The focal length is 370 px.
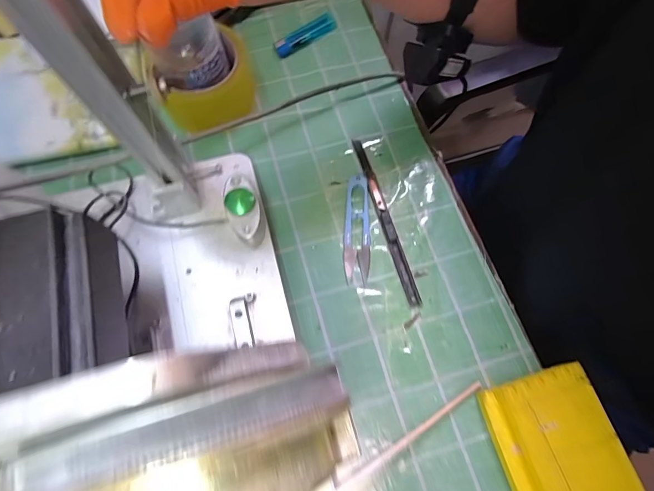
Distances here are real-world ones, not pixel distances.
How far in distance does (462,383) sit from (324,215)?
18.7 cm

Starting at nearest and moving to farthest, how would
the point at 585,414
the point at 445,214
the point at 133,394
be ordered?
1. the point at 133,394
2. the point at 585,414
3. the point at 445,214

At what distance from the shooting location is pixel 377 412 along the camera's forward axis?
0.29m

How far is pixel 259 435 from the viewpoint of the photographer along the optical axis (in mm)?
107

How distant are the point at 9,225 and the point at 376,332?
0.833 feet

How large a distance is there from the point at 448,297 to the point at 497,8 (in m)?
0.25

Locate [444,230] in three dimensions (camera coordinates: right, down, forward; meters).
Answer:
(0.111, -0.014, 0.342)

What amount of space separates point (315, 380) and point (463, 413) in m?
0.22

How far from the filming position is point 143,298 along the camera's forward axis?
301 millimetres

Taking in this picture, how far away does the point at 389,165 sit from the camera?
0.36m

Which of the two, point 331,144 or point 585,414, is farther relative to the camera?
point 331,144

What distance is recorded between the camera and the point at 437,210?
0.35m

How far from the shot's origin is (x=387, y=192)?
1.167 feet

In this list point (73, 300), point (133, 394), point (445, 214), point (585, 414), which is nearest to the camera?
point (133, 394)

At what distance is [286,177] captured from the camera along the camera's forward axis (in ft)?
1.18

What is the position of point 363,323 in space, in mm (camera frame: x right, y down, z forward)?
(31, 66, 310)

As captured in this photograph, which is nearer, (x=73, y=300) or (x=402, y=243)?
(x=73, y=300)

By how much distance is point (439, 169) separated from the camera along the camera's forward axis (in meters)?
0.36

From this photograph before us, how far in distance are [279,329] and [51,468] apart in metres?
0.19

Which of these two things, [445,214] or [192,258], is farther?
[445,214]

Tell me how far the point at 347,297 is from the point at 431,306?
7.4 cm

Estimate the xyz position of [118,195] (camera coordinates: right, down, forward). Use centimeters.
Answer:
(-18.0, -4.3, 32.5)

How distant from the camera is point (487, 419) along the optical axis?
28.2 cm
